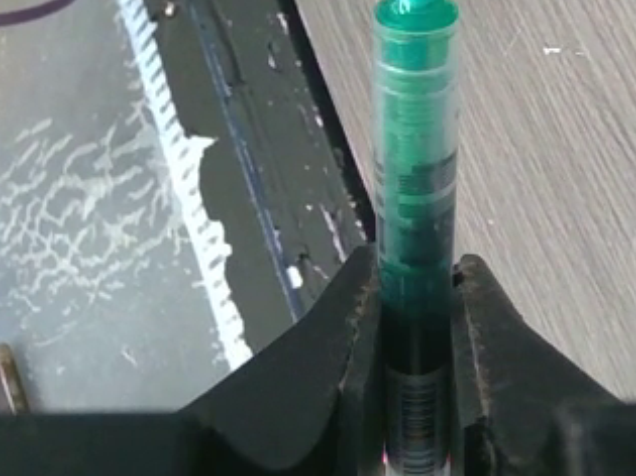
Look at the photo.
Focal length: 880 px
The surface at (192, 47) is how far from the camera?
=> 48.9 cm
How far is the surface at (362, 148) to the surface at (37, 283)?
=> 34.5 cm
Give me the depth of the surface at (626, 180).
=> 29.4 cm
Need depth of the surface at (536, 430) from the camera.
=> 7.4 cm
